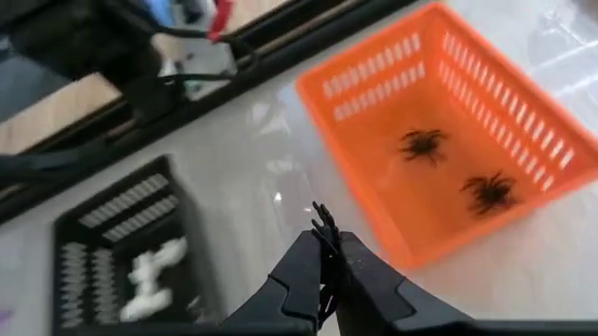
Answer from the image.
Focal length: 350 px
Does the orange tray located at (465, 152) measure wider than 30 centimeters across? Reply YES or NO. NO
